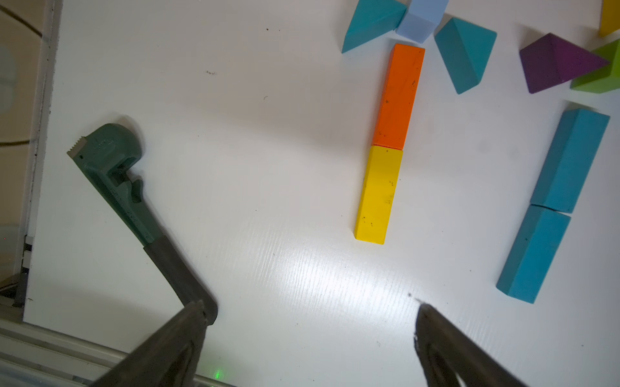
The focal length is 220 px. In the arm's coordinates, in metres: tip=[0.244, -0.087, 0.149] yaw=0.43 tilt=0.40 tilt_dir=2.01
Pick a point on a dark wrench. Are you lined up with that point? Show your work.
Dark wrench: pixel (128, 187)
Going straight down, the gripper lands at: (310, 233)
Offset right in the image ≈ -0.184 m
Offset up in the image ≈ 0.048 m
Image right, in the arm's axes = (cos(yaw), sin(yaw)) = (cos(0.43), sin(0.43)) = (0.909, 0.417)
Image up, in the arm's axes = (-sin(yaw), cos(yaw)) = (-0.417, 0.909)
Move = offset right * image right + offset up * image up = -0.184 * (0.909, 0.417) + 0.048 * (-0.417, 0.909) = (-0.187, -0.033) m
Target = tip + move = (0.244, -0.087) + (-0.187, -0.033) = (0.057, -0.120) m
Distance to move = sqrt((-0.187)^2 + (-0.033)^2) = 0.190 m
Lined up (within 0.02 m)? 0.190 >= 0.02, so no
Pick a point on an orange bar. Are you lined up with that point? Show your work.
Orange bar: pixel (399, 97)
Going straight down, the gripper lands at: (310, 233)
Offset right in the image ≈ 0.086 m
Offset up in the image ≈ 0.128 m
Image right, in the arm's axes = (cos(yaw), sin(yaw)) = (cos(0.43), sin(0.43)) = (0.909, 0.417)
Image up, in the arm's axes = (-sin(yaw), cos(yaw)) = (-0.417, 0.909)
Move = offset right * image right + offset up * image up = 0.086 * (0.909, 0.417) + 0.128 * (-0.417, 0.909) = (0.025, 0.152) m
Target = tip + move = (0.244, -0.087) + (0.025, 0.152) = (0.269, 0.065) m
Distance to move = sqrt(0.025^2 + 0.152^2) = 0.154 m
Lined up (within 0.02 m)? 0.154 >= 0.02, so no
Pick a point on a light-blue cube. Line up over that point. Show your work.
Light-blue cube: pixel (420, 20)
Going straight down, the gripper lands at: (310, 233)
Offset right in the image ≈ 0.097 m
Offset up in the image ≈ 0.184 m
Image right, in the arm's axes = (cos(yaw), sin(yaw)) = (cos(0.43), sin(0.43)) = (0.909, 0.417)
Image up, in the arm's axes = (-sin(yaw), cos(yaw)) = (-0.417, 0.909)
Move = offset right * image right + offset up * image up = 0.097 * (0.909, 0.417) + 0.184 * (-0.417, 0.909) = (0.011, 0.208) m
Target = tip + move = (0.244, -0.087) + (0.011, 0.208) = (0.255, 0.121) m
Distance to move = sqrt(0.011^2 + 0.208^2) = 0.208 m
Already lined up (within 0.02 m)? 0.208 >= 0.02, so no
